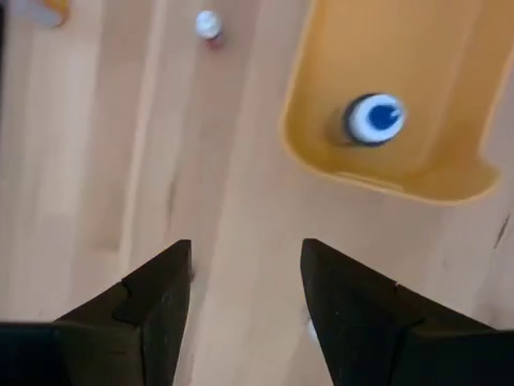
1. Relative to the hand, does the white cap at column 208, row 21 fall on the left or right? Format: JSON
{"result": "left"}
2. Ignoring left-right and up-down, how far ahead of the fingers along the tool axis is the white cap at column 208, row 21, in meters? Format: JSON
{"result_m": 0.196}
